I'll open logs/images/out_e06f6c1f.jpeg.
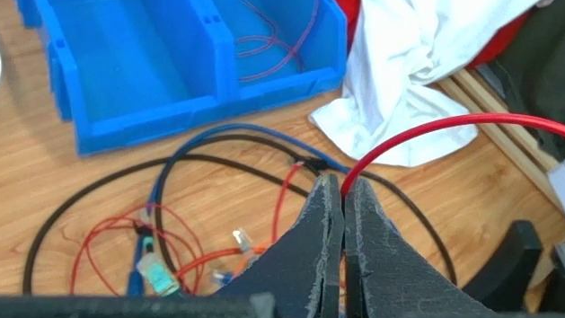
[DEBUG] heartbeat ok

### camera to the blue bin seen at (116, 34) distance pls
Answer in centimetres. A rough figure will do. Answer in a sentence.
Judging by eye, the blue bin seen at (116, 34) is 70 cm from the camera.

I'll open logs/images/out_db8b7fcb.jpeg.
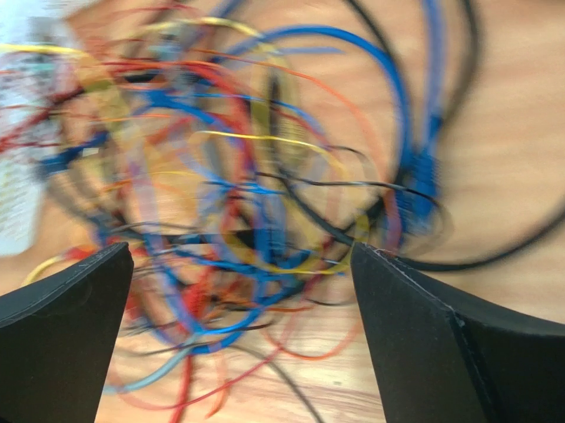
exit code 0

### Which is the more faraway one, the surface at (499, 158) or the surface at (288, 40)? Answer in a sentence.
As for the surface at (499, 158) and the surface at (288, 40), the farther away is the surface at (288, 40).

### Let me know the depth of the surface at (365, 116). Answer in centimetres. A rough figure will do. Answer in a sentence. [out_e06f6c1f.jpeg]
In camera coordinates, the surface at (365, 116) has a depth of 69 cm.

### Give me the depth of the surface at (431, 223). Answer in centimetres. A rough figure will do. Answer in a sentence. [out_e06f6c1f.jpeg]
Looking through the camera, the surface at (431, 223) is about 66 cm away.

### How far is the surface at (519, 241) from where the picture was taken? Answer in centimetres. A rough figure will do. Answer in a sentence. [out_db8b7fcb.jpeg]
The depth of the surface at (519, 241) is 21 cm.

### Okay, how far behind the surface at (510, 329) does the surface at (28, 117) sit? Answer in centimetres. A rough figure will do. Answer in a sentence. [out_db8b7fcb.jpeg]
The distance from the camera to the surface at (28, 117) exceeds that to the surface at (510, 329) by 32 cm.

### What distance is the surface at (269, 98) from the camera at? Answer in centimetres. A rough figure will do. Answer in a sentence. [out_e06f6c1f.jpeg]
The distance between the lens and the surface at (269, 98) is 65 cm.

